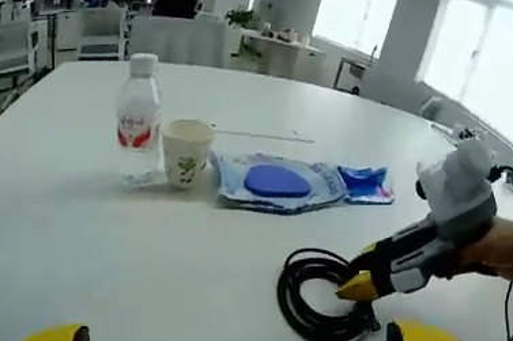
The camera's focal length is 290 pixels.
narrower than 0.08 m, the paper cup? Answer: Yes.
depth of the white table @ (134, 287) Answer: 0.260 m.
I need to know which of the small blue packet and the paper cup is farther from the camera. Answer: The small blue packet.
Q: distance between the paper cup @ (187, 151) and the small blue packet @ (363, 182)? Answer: 0.333 m.
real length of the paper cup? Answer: 0.099 m.
